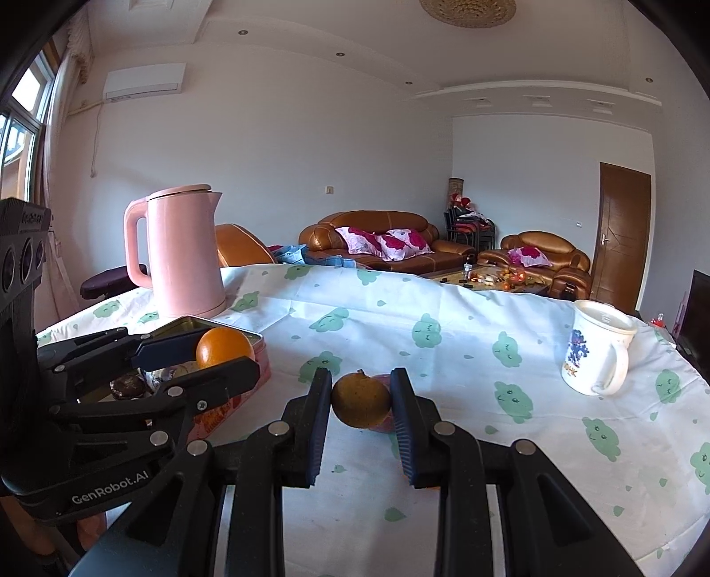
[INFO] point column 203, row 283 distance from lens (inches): 16.0
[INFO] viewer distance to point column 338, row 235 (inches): 103.8
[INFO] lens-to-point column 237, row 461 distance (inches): 2.6
